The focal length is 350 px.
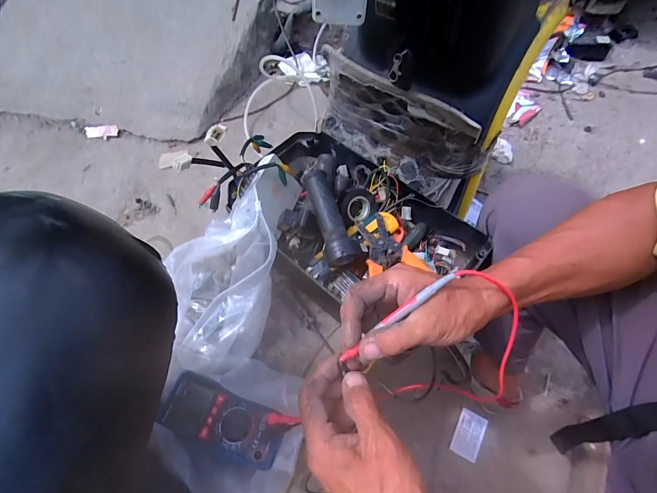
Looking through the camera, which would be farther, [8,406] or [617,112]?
[617,112]

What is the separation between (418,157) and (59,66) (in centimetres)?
131.3

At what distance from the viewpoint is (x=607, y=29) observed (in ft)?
4.19

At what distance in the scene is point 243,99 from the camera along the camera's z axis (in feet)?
4.00

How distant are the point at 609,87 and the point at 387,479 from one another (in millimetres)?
1480

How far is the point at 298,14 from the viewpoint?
116.2 cm

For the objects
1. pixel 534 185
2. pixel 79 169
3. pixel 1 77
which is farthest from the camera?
pixel 1 77

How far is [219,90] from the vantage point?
3.776 ft

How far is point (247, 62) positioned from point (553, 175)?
1031 millimetres

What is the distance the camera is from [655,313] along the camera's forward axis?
1.319 ft

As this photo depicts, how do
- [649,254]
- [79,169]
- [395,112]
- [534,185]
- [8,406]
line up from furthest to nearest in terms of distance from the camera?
[79,169] > [395,112] > [534,185] > [649,254] > [8,406]

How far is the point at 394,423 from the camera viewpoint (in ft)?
2.36

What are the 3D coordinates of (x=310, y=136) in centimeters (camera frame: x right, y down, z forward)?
(-2.8, -17.6, 56.4)

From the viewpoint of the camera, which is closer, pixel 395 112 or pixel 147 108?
pixel 395 112

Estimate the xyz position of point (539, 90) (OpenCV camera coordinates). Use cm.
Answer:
(71.0, -52.2, 118.5)

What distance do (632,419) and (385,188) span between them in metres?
0.43

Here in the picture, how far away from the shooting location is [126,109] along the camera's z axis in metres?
1.16

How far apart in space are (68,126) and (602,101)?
1.76 metres

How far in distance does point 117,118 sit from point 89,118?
10.0 cm

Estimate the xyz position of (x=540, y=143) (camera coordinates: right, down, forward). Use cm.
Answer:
(64.5, -31.4, 107.5)

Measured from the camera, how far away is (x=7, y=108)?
1.19m

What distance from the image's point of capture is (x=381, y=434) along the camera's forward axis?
26.3 cm

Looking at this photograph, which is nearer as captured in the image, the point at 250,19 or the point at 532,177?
the point at 532,177
